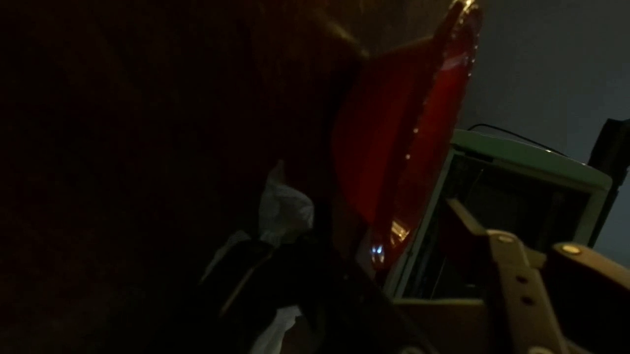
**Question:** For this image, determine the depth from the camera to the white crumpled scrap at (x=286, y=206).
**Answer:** Approximately 5.9 in.

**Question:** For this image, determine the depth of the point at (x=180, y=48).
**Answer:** Approximately 3.4 in.

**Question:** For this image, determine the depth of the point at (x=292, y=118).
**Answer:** Approximately 5.8 in.

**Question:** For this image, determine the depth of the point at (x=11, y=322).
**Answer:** Approximately 2.8 in.

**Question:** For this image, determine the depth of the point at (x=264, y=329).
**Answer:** Approximately 4.6 in.

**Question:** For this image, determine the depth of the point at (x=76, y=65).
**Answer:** Approximately 2.6 in.

